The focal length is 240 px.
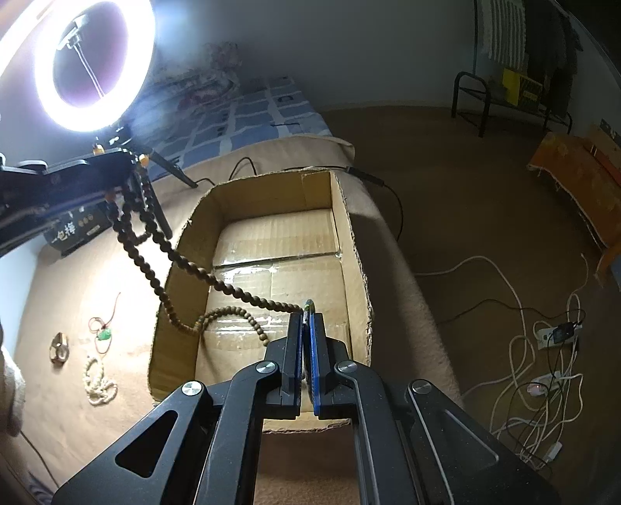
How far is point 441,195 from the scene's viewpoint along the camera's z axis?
0.779 m

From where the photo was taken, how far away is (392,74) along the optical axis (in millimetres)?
1167

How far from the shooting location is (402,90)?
1.265 m

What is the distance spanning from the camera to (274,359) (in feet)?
0.282

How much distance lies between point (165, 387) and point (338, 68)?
1655mm

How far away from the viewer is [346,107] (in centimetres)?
136.6

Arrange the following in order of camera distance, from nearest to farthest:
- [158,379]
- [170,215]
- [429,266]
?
1. [158,379]
2. [170,215]
3. [429,266]

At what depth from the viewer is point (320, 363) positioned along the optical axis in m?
0.081

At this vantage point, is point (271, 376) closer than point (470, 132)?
Yes

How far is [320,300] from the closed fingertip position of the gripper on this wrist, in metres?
0.109

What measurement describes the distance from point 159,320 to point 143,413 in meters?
0.130

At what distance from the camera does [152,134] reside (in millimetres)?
845

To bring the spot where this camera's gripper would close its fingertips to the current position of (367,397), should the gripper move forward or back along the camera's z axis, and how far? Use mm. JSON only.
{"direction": "back", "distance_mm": 67}

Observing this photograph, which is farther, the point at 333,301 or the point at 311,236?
the point at 311,236

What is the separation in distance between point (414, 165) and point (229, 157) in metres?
0.799

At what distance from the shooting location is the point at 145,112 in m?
0.753

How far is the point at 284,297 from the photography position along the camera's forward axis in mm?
245

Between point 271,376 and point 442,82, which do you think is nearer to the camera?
point 271,376

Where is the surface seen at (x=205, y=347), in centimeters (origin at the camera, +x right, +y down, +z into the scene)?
(-10.4, 9.2, 21.9)

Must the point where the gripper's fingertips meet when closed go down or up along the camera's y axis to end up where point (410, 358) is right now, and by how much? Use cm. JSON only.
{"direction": "down", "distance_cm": 5.8}

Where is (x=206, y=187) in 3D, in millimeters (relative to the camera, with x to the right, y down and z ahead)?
(-189, -134, 415)

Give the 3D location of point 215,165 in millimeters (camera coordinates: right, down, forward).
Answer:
(-192, -199, 459)

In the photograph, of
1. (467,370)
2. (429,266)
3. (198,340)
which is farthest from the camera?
(429,266)

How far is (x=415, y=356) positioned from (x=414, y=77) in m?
1.778

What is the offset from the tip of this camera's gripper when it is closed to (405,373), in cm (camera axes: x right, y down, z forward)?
(9.0, 6.8, 5.8)

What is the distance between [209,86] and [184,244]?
942 millimetres

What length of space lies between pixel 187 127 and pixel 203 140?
248 mm
